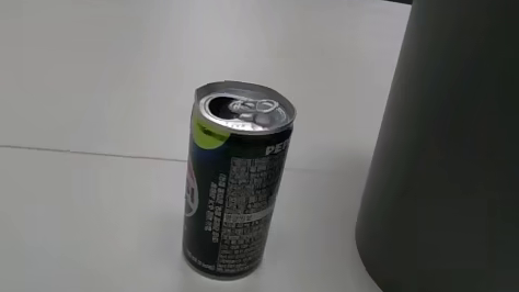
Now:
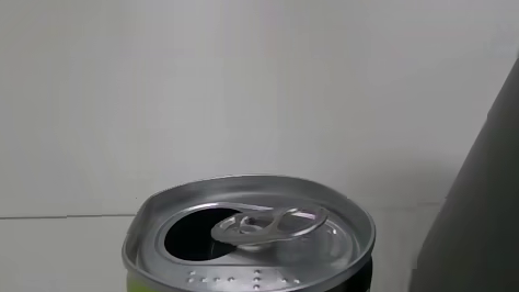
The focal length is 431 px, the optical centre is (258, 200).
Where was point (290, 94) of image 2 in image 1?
hidden
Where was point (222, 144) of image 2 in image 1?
hidden
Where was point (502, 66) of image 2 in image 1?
hidden
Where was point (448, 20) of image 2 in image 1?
hidden
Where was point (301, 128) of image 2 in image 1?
hidden
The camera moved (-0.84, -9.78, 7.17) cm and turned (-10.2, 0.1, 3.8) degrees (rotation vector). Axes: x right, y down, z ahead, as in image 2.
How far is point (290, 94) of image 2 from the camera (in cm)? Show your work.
In image 1: hidden, so can't triangulate
Estimated depth ≈ 36.6 cm
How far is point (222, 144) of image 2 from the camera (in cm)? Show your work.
In image 1: hidden, so can't triangulate
Estimated depth ≈ 31.7 cm
